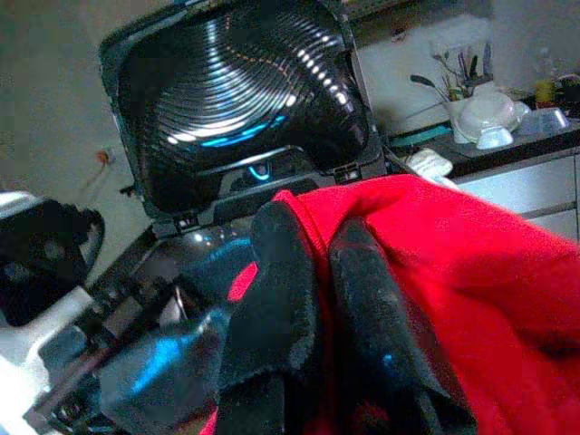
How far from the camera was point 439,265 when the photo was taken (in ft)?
0.30

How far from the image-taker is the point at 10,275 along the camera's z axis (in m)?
0.13

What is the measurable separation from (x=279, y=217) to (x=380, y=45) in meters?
1.05

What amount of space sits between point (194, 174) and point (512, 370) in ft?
1.98

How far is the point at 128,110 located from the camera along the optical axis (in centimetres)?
60.9

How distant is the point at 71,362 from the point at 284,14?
1.800ft

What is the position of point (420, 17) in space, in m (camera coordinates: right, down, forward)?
(0.345, -0.515, 0.964)

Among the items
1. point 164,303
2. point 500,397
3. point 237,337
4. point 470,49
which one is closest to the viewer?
point 237,337

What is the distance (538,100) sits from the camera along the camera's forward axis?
98.7cm

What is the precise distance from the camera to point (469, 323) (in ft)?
0.30

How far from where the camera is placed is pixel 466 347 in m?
0.09

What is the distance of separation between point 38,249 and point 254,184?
1.662ft

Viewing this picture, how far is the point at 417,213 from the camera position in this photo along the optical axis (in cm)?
9.5

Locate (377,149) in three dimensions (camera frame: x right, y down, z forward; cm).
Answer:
(13.5, -9.9, 56.8)

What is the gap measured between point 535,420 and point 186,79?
2.001 feet

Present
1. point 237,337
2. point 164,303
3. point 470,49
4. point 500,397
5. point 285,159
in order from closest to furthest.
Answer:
point 237,337, point 500,397, point 164,303, point 285,159, point 470,49

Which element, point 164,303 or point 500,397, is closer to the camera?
point 500,397

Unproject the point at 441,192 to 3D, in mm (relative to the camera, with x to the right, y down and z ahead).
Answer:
(40, -5, 96)

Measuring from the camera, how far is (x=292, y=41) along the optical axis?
0.55 metres

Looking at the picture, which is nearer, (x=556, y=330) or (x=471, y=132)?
(x=556, y=330)

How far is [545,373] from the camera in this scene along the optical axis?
3.37 inches

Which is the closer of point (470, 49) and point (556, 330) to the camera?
point (556, 330)

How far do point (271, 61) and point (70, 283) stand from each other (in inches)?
19.27
